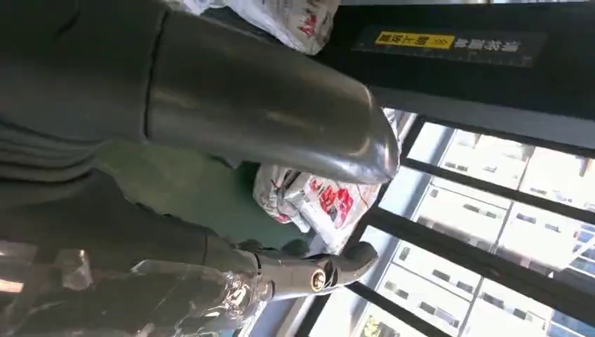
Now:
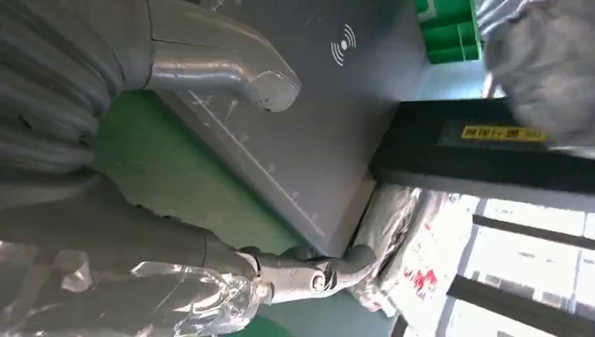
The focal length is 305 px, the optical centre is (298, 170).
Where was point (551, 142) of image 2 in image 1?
[455, 49]
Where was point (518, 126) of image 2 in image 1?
[430, 32]
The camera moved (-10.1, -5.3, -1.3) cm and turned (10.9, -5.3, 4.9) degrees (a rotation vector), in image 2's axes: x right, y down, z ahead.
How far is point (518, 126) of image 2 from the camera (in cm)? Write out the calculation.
Same point in image 1: (430, 32)
Lens distortion: small
Without the rotation = (430, 32) rotated by (-10.9, 5.3, -4.9) degrees = (445, 81)
Disparity in x = 445 - 518 = -73 px
Pixels from centre = 445 - 298 = 147 px
Depth = (focal length * move right - pixels from centre * move ahead) / disparity = (305 * (-10.1) - 147 * (-1.3)) / (-73) = (-3080.5 - (-191.1)) / (-73) = -2889.4 / (-73) = 39.6 cm
